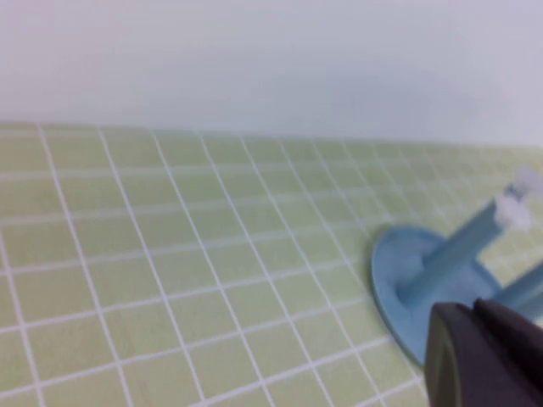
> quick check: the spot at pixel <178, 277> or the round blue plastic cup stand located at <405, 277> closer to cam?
the spot at pixel <178, 277>
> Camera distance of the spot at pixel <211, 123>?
51.0 cm
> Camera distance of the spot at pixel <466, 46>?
59.7 cm
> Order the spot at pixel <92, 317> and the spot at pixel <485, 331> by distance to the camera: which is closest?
the spot at pixel <485, 331>
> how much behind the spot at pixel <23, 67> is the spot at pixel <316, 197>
18.1 cm
